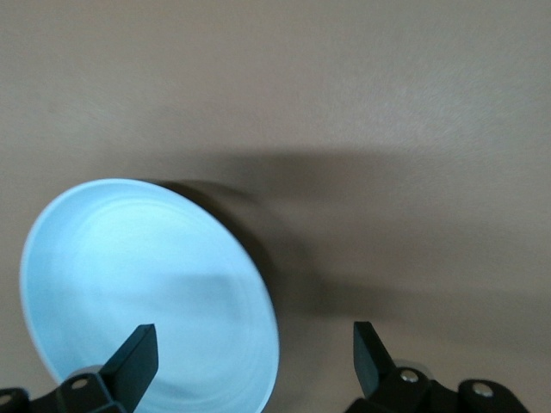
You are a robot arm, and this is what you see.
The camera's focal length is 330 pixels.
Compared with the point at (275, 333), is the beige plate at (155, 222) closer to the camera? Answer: No beige plate in view.
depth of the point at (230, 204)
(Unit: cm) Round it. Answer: Approx. 22 cm.
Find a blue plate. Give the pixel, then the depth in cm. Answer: (147, 285), 24 cm
